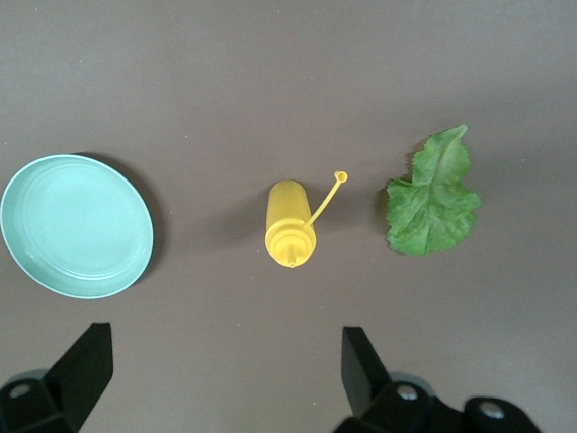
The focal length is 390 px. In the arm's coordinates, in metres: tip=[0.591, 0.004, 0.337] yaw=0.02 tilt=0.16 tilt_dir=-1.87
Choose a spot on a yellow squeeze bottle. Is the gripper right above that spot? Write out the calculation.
Yellow squeeze bottle: at (290, 223)
Where the gripper would land: (258, 168)
Gap right in the image ≈ 0.034 m
Gap up in the image ≈ -0.024 m
Image right, in the arm's axes = (cos(yaw), sin(yaw)) = (cos(0.02), sin(0.02)) = (1.000, 0.020)
Image up, in the arm's axes = (-sin(yaw), cos(yaw)) = (-0.020, 1.000)
Move = gap right × image right + gap up × image up = 0.034 × (1.000, 0.020) + (-0.024) × (-0.020, 1.000) = (0.034, -0.023) m
New position = tip + move = (0.591, 0.004) + (0.034, -0.023) = (0.625, -0.019) m
Distance to move = √(0.034² + (-0.023)²) = 0.041 m
Lined up (within 0.02 m)? 0.041 ≥ 0.02, so no
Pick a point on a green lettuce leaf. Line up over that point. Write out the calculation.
Green lettuce leaf: at (432, 206)
Where the gripper would land: (258, 168)
Gap right in the image ≈ 0.216 m
Gap up in the image ≈ -0.046 m
Image right, in the arm's axes = (cos(yaw), sin(yaw)) = (cos(0.02), sin(0.02)) = (1.000, 0.020)
Image up, in the arm's axes = (-sin(yaw), cos(yaw)) = (-0.020, 1.000)
Move = gap right × image right + gap up × image up = 0.216 × (1.000, 0.020) + (-0.046) × (-0.020, 1.000) = (0.217, -0.042) m
New position = tip + move = (0.591, 0.004) + (0.217, -0.042) = (0.808, -0.038) m
Distance to move = √(0.217² + (-0.042)²) = 0.221 m
Lined up already (within 0.02 m)? 0.221 ≥ 0.02, so no
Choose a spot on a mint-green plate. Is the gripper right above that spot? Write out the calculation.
Mint-green plate: at (78, 226)
Where the gripper would land: (258, 168)
Gap right in the image ≈ -0.241 m
Gap up in the image ≈ -0.079 m
Image right, in the arm's axes = (cos(yaw), sin(yaw)) = (cos(0.02), sin(0.02)) = (1.000, 0.020)
Image up, in the arm's axes = (-sin(yaw), cos(yaw)) = (-0.020, 1.000)
Move = gap right × image right + gap up × image up = -0.241 × (1.000, 0.020) + (-0.079) × (-0.020, 1.000) = (-0.239, -0.084) m
New position = tip + move = (0.591, 0.004) + (-0.239, -0.084) = (0.352, -0.080) m
Distance to move = √((-0.239)² + (-0.084)²) = 0.253 m
Lined up (within 0.02 m)? 0.253 ≥ 0.02, so no
